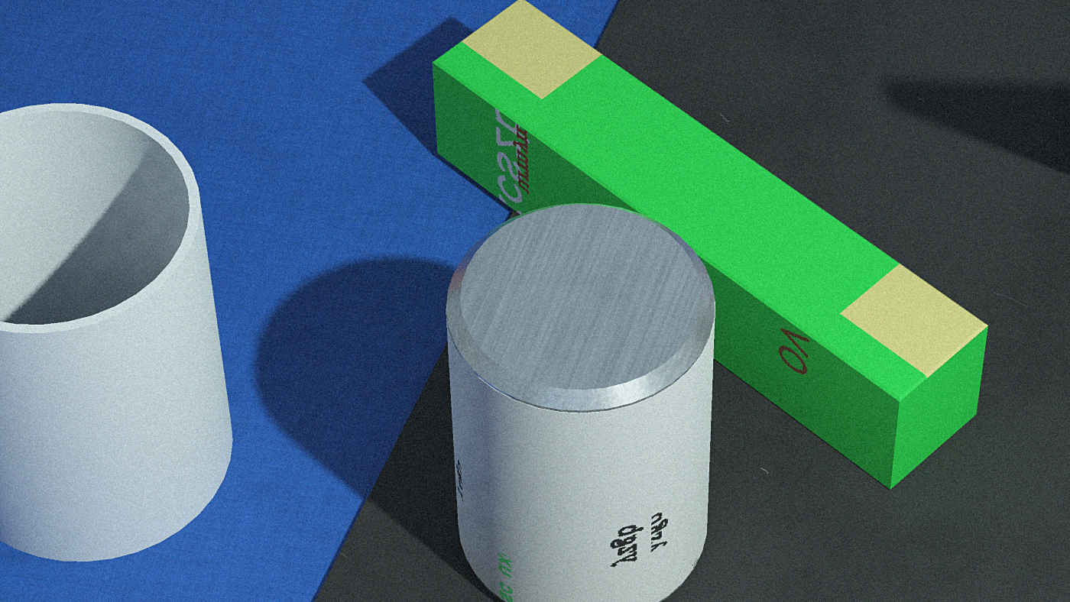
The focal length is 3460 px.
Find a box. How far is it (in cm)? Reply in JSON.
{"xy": [747, 229], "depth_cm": 104.7}
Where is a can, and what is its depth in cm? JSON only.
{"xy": [582, 406], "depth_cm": 92.7}
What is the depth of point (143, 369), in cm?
97.5
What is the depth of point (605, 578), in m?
0.99
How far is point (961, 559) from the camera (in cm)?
102.3
